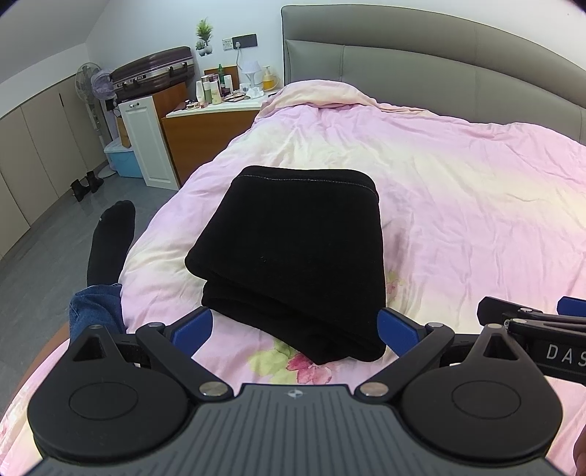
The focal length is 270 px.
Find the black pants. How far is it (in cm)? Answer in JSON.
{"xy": [293, 253], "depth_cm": 33.9}
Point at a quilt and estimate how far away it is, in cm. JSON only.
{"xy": [458, 205], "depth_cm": 50.8}
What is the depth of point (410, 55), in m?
0.91
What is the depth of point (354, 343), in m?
0.30
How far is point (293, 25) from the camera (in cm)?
103.9
